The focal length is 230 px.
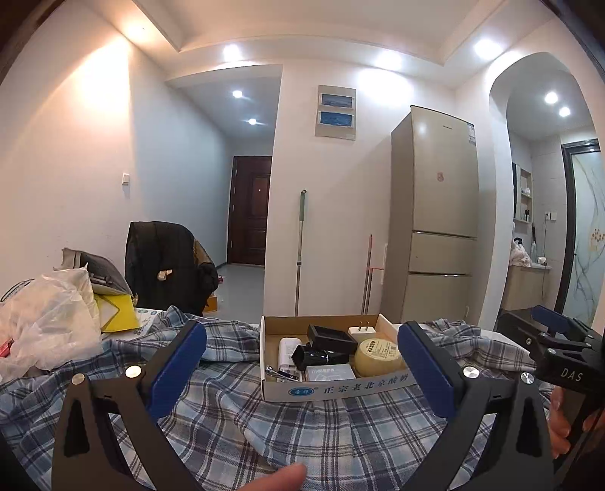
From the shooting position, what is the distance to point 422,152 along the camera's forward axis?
3.834 feet

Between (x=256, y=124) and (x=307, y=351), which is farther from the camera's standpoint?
(x=256, y=124)

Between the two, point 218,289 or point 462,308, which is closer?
point 462,308

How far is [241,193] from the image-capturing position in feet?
14.08

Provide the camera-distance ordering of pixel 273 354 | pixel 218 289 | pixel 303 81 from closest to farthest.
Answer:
1. pixel 273 354
2. pixel 303 81
3. pixel 218 289

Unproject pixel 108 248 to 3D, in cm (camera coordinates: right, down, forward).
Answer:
(-154.0, -5.0, 137.4)

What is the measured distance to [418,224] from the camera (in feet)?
4.06

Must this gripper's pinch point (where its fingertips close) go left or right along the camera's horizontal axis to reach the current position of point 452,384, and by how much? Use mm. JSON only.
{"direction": "right", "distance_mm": 51}

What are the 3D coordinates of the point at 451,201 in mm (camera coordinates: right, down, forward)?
(918, -330, 1195)

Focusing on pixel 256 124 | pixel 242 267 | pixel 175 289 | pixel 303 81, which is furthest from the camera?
pixel 242 267

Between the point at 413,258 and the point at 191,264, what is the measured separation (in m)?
1.36

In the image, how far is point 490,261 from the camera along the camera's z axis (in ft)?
4.29

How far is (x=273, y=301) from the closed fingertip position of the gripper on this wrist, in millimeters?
1736

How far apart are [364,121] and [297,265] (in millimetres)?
1288

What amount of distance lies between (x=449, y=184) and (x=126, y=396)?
1.56 m

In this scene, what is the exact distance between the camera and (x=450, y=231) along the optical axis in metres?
1.22

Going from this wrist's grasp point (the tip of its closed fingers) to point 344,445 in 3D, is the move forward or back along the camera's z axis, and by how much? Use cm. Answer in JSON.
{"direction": "forward", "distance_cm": 5.0}

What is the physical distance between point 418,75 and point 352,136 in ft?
3.37

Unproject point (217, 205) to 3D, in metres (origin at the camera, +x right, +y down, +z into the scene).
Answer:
(-1.455, -0.849, 3.753)

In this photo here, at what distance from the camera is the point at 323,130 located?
163.6 cm

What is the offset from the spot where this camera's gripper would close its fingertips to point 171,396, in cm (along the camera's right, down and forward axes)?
(-5.0, 1.9, -6.5)

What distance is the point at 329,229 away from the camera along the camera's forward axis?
5.699 feet

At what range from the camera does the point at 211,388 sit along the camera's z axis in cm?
23.6

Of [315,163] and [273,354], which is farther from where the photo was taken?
[315,163]

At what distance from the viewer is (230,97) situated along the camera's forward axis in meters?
2.28

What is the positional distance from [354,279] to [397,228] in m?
0.52

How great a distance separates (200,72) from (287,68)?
86.9cm
